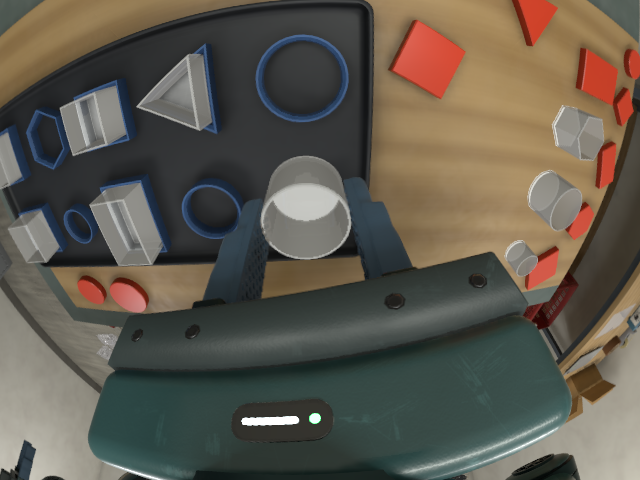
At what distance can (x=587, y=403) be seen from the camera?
102.9 centimetres

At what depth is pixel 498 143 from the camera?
0.216 metres

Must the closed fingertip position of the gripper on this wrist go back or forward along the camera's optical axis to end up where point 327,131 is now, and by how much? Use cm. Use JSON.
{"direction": "forward", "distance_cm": 4.9}

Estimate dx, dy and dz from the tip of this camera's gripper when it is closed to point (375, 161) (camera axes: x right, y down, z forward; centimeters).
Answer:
(5.5, -4.7, 7.6)

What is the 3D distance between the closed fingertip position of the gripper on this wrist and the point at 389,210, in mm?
128

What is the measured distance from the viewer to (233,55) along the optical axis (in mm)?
161

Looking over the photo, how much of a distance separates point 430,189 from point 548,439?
2.600 meters

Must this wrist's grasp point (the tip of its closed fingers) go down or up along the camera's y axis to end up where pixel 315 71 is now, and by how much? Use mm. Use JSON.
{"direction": "up", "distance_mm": 99}

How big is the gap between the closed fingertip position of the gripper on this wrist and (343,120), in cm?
8.7

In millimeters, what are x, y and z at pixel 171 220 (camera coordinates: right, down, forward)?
(-140, -18, 238)

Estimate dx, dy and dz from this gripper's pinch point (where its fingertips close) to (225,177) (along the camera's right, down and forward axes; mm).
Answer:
(-70, -32, 67)

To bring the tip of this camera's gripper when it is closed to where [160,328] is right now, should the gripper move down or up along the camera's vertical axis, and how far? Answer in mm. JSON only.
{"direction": "down", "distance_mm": 44}

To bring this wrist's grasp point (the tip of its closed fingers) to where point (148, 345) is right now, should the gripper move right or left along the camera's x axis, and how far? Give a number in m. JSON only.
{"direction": "left", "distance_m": 0.039}

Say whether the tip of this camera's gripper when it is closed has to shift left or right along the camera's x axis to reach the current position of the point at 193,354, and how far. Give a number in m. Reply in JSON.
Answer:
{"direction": "left", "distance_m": 0.022}

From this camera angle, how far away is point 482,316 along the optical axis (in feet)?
0.165

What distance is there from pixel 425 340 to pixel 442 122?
0.695ft

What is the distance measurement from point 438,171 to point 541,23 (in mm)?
181

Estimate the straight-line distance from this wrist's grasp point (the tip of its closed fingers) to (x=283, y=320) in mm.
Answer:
97

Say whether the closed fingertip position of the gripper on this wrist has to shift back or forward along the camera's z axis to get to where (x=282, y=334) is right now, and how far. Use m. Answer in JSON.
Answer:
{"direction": "back", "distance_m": 0.092}

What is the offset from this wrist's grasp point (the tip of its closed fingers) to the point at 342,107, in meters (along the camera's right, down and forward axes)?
(0.024, -0.078, 0.039)
